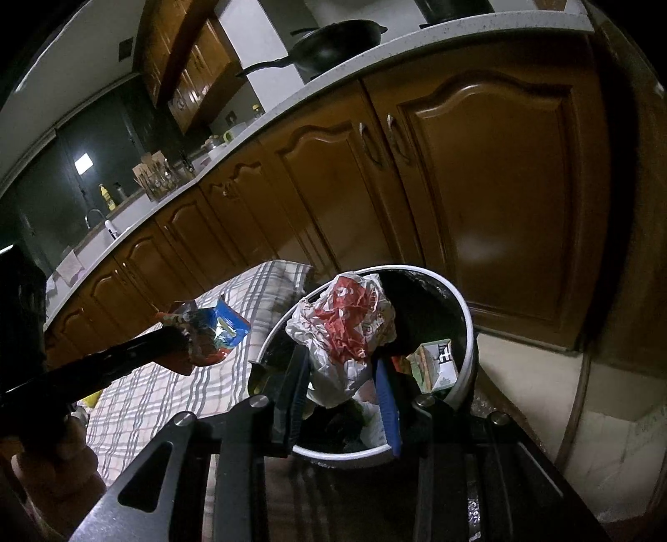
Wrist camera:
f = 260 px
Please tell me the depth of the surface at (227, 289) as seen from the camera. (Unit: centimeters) 45.8
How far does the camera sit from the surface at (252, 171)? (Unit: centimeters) 88.8
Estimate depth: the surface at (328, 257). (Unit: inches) 38.2
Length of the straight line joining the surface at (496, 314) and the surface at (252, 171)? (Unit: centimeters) 97.0
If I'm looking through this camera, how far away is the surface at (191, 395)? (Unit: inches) 10.8
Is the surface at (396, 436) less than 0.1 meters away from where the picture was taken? Yep.
